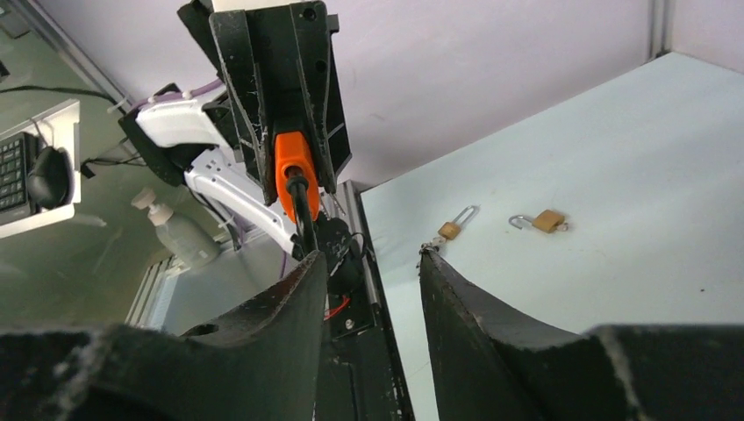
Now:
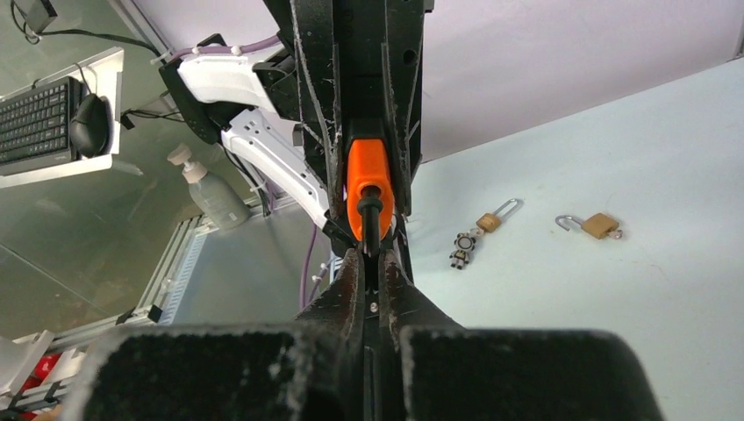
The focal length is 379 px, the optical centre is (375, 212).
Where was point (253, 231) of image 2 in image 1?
[225, 266]
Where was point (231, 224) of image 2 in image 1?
[202, 262]
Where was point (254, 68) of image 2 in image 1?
[203, 108]
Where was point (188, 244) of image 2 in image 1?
[159, 287]
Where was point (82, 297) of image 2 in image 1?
hidden
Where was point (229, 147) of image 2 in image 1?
[193, 187]
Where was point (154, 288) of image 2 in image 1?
hidden
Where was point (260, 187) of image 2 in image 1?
[228, 222]
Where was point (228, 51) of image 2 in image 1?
[180, 96]
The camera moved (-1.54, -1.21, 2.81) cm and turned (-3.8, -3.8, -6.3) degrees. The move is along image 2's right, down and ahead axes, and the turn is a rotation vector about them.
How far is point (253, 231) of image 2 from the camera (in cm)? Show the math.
In image 1: (225, 266)
Lens distortion: small
Corrected for the turn = (225, 266) rotated by (3.8, 3.8, 6.3) degrees = (251, 225)
Disparity in y = 225 - 231 = -6 px, too small to triangulate
Depth ≈ 84.0 cm
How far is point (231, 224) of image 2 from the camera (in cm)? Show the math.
In image 1: (202, 262)
Lens distortion: small
Corrected for the turn = (202, 262) rotated by (3.8, 3.8, 6.3) degrees = (229, 218)
Disparity in y = 218 - 224 = -6 px, too small to triangulate
Depth ≈ 86.8 cm
